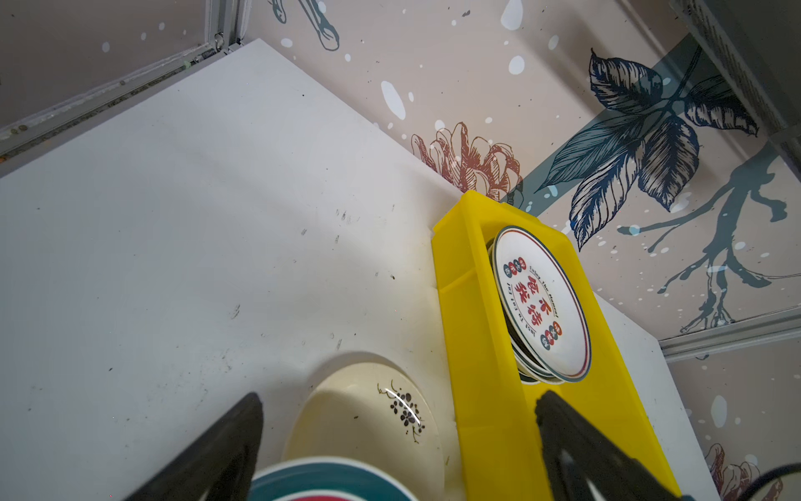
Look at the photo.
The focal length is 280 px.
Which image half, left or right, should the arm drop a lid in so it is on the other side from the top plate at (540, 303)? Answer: left
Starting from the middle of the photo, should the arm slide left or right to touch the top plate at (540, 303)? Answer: right
